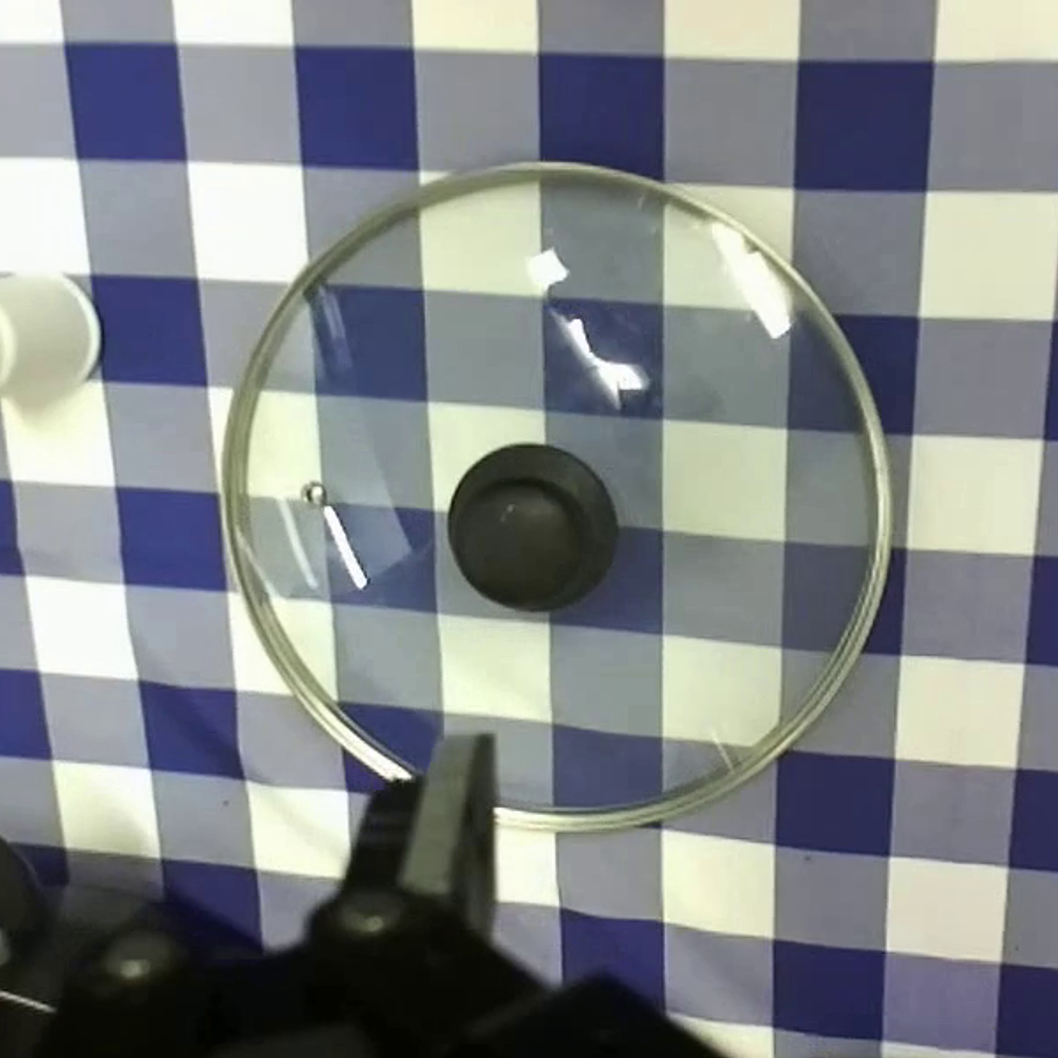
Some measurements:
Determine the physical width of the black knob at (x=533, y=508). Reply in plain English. About 56mm, judging by the image.
